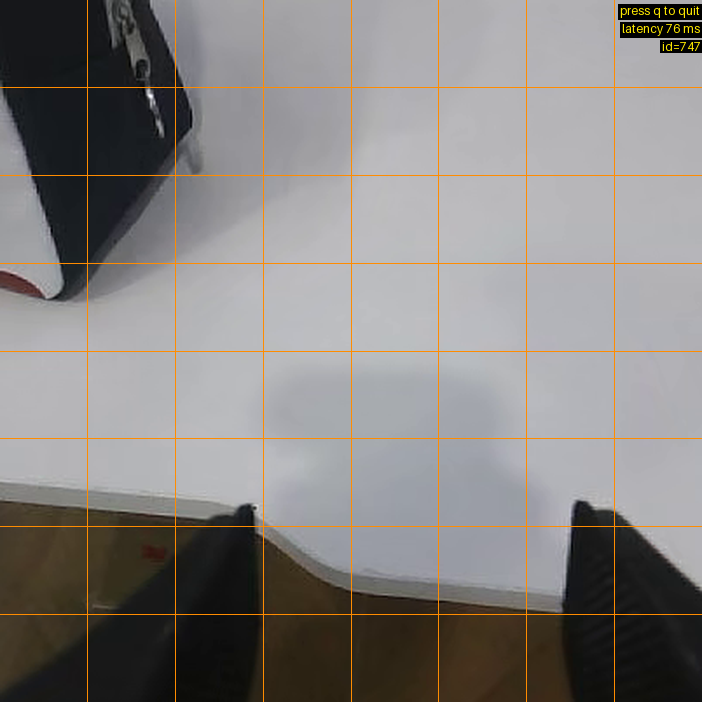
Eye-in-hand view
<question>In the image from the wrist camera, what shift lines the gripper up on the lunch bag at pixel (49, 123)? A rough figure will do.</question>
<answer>left 14cm / up 3cm</answer>
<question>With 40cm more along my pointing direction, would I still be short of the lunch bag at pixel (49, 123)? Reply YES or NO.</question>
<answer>NO</answer>
